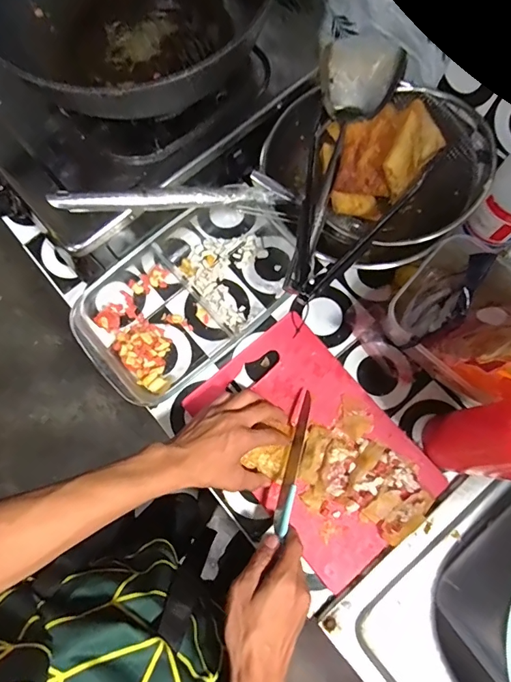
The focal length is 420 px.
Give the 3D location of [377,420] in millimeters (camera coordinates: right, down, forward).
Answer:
(148, 96, 510)

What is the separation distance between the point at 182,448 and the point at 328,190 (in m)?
0.330

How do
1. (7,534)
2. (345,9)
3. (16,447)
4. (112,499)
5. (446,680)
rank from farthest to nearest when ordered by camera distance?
1. (16,447)
2. (345,9)
3. (446,680)
4. (112,499)
5. (7,534)

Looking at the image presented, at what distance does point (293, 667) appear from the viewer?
1.190m

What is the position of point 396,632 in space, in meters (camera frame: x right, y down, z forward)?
(0.153, 0.317, 0.458)

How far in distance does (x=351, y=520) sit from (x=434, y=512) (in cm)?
9.3

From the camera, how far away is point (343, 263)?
17.64 inches

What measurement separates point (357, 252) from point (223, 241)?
201 millimetres

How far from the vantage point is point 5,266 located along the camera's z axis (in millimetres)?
1378

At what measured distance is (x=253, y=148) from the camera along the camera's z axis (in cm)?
52.8

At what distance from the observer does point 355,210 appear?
50.2 centimetres

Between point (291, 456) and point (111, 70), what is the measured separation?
1.580ft

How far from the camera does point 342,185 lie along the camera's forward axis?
487 millimetres

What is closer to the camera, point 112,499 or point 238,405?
point 112,499

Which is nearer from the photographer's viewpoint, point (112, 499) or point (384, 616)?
point (112, 499)

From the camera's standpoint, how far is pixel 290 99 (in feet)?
1.688

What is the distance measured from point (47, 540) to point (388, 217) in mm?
449

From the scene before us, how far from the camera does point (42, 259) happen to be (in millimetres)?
578

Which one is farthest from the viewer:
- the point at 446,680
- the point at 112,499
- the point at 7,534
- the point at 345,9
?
the point at 345,9

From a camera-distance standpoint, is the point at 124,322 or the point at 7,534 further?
the point at 124,322

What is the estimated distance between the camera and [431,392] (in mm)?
520

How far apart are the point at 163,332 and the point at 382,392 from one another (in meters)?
0.290

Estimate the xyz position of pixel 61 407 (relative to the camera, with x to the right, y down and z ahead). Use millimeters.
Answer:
(-597, 206, 1297)
